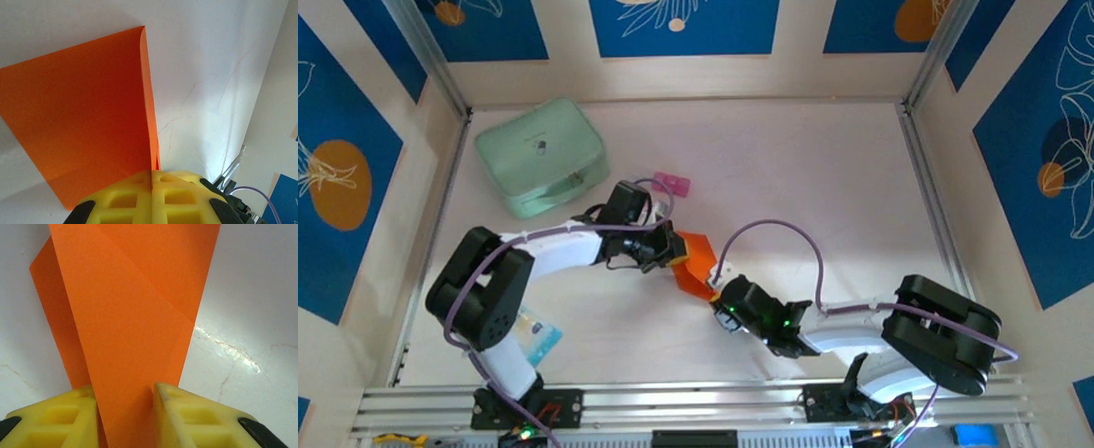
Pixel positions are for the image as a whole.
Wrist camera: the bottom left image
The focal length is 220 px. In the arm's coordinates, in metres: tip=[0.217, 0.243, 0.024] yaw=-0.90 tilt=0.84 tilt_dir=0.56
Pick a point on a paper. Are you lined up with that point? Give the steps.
Paper: pixel (128, 293)
Where the gripper would land if lowered straight down: (129, 394)
Gap right in the image ≈ -0.002 m
Gap up in the image ≈ 0.041 m
Image right, in the arm's axes = (cos(yaw), sin(yaw)) = (cos(-0.90), sin(-0.90)) = (0.622, -0.783)
Image up, in the arm's axes = (-sin(yaw), cos(yaw)) = (0.783, 0.622)
Move = gap right × image right + gap up × image up = -0.002 × (0.622, -0.783) + 0.041 × (0.783, 0.622) = (0.031, 0.027) m
Goal = tip + move = (0.217, 0.243) + (0.031, 0.027) = (0.248, 0.270) m
Length of the move = √(0.031² + 0.027²) = 0.041 m
Lined up (within 0.02 m)? 0.041 ≥ 0.02, so no
